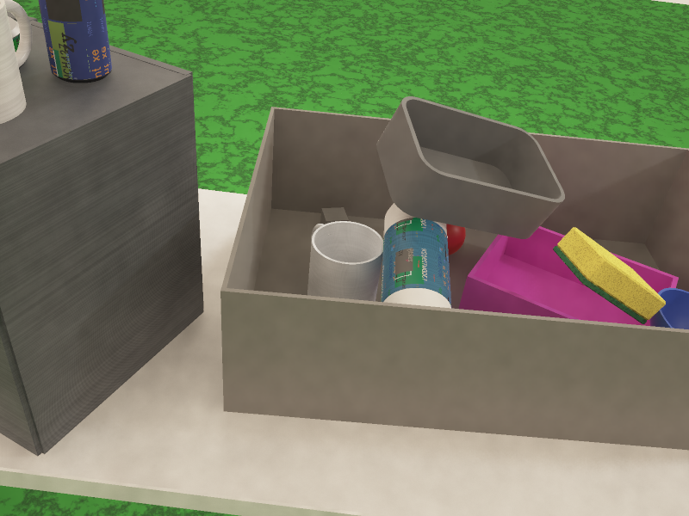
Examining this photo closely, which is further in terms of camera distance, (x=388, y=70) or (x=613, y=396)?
(x=388, y=70)

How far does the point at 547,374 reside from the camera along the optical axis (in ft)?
2.143

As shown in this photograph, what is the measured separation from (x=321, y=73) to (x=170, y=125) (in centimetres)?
264.0

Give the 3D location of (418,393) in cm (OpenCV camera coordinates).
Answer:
(7.6, 14.0, 67.6)

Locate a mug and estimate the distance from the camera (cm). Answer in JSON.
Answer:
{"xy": [344, 249], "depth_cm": 85.1}

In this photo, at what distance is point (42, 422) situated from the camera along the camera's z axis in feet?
2.034

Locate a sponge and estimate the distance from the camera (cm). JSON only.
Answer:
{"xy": [608, 276], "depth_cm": 67.4}

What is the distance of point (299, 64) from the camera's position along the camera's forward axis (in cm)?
322.6

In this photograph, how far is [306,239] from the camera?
0.958 metres

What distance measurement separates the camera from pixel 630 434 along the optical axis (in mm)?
706

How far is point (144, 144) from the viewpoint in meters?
0.607

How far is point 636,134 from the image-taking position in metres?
2.940

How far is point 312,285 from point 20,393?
34.6 cm

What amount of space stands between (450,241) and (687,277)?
33.0 cm

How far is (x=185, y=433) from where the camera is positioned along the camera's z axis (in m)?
0.675

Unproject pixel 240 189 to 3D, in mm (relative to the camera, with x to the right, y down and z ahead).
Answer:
(-359, -237, 2264)

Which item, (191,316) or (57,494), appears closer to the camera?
(191,316)

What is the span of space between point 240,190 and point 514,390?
1.717 metres

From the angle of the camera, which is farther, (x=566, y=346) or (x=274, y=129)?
(x=274, y=129)
